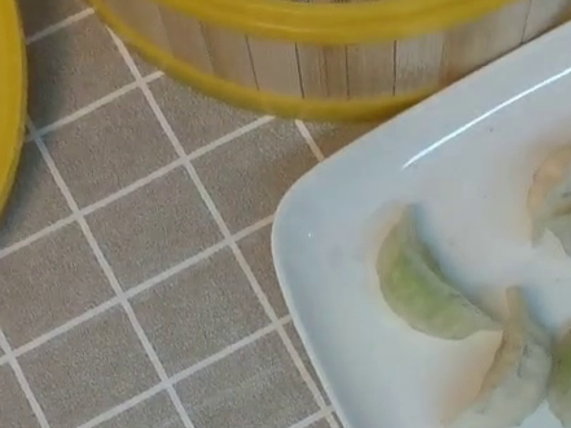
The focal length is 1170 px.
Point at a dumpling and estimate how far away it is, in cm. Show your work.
Position in the image: (425, 300)
Endpoints: (386, 235), (459, 337)
Apparent size = sqrt((459 - 386)^2 + (337 - 235)^2) = 125 px
True size ≈ 4.6 cm
Distance = focal length * true size / apparent size = 1170 * 4.6 / 125 = 43.1 cm
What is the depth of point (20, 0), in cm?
48.3
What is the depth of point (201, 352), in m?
0.442
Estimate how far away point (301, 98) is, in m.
0.451
